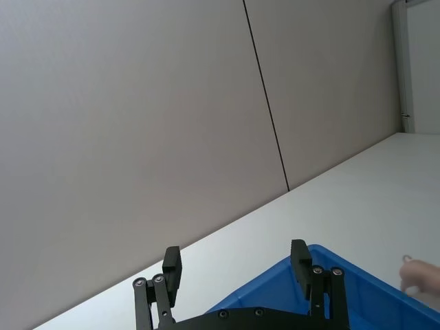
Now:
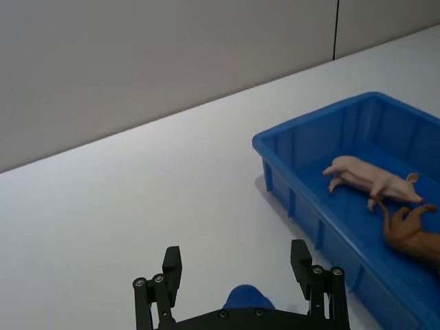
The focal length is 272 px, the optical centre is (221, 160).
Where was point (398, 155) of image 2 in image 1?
[353, 308]
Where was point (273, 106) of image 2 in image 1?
[235, 253]
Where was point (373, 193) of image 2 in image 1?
out of view
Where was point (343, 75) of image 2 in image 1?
[298, 208]
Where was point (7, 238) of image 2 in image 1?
out of view
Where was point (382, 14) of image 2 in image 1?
[321, 146]
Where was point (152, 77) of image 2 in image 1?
[114, 244]
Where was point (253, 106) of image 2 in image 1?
[216, 256]
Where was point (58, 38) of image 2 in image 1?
[19, 230]
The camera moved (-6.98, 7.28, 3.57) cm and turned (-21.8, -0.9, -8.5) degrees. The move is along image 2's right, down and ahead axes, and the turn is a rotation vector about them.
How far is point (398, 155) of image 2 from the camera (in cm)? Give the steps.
Same point in image 1: (353, 308)
Lens distortion: small
Corrected for the turn = (353, 308) rotated by (21.8, 0.9, 8.5) degrees = (328, 208)
Shift in x = 328 − 398 = -70 px
Pixels from centre = 328 − 221 = 107 px
Depth = (focal length × move right − pixels from centre × move ahead) / shift = (272 × (-6.98) − 107 × 3.57) / (-70) = (-1898.56 − 381.99) / (-70) = -2280.55 / (-70) = 32.6 cm
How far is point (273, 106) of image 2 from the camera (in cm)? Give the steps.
Same point in image 1: (235, 253)
Lens distortion: small
Corrected for the turn = (235, 253) rotated by (21.8, 0.9, 8.5) degrees = (233, 148)
Shift in y = 148 − 106 = 42 px
Pixels from centre = 148 − 160 = -12 px
Depth = (focal length × move down − pixels from centre × move ahead) / shift = (272 × 7.28 − (-12) × 3.57) / 42 = (1980.16 − (-42.84)) / 42 = 2023 / 42 = 48.2 cm
